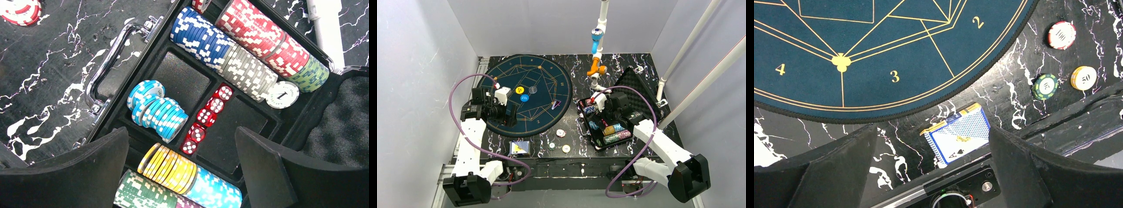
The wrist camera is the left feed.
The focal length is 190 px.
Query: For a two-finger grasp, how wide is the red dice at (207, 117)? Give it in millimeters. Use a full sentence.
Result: Side to side, the width of the red dice at (207, 117) is about 22 mm.
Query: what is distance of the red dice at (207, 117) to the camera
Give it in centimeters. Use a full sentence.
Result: The red dice at (207, 117) has a depth from the camera of 22.1 cm.
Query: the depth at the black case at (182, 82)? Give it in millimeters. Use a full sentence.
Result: Seen from the camera, the black case at (182, 82) lies at a depth of 232 mm.
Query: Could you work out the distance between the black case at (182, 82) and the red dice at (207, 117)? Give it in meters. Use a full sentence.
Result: The distance separating the black case at (182, 82) and the red dice at (207, 117) is roughly 0.052 m.
